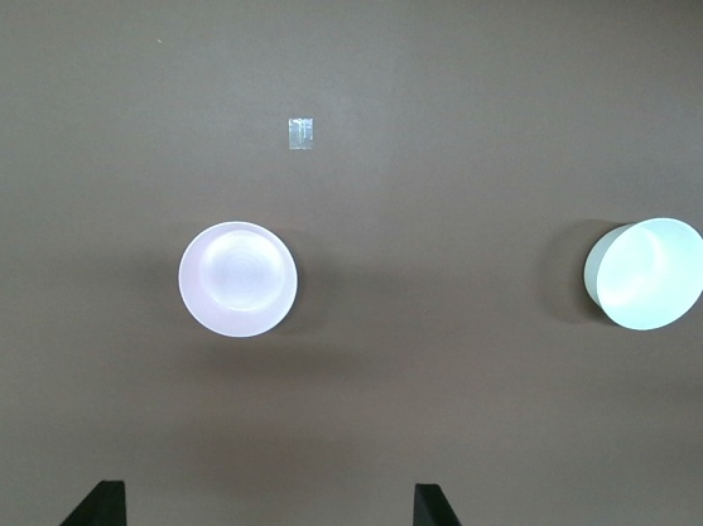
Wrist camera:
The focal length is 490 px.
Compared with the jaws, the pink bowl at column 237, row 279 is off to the left.
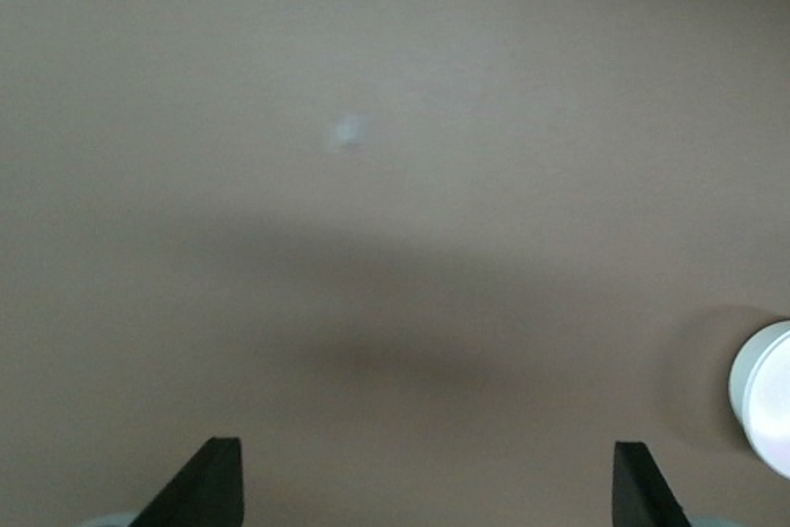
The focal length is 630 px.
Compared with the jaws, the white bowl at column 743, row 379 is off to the right.
